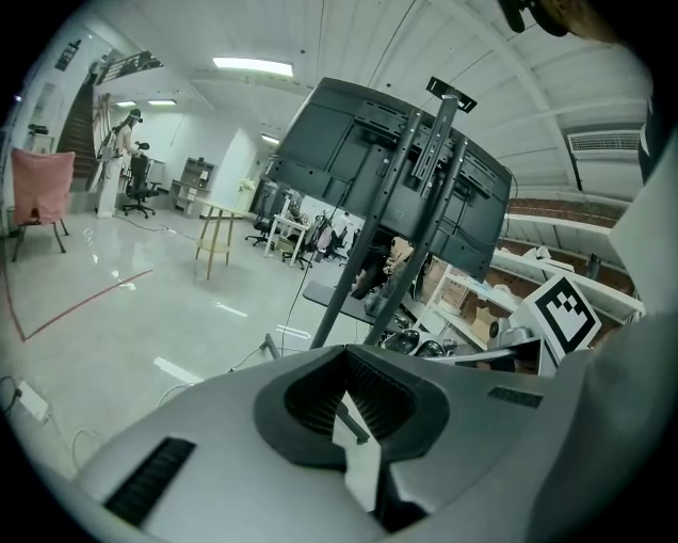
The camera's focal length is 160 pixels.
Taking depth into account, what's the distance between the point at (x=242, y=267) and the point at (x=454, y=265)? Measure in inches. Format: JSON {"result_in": 89.6}
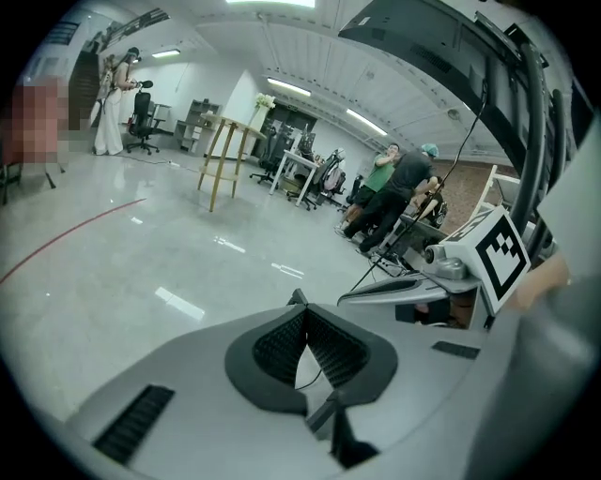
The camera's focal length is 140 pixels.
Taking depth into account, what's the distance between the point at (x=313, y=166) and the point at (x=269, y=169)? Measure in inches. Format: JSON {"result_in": 42.9}
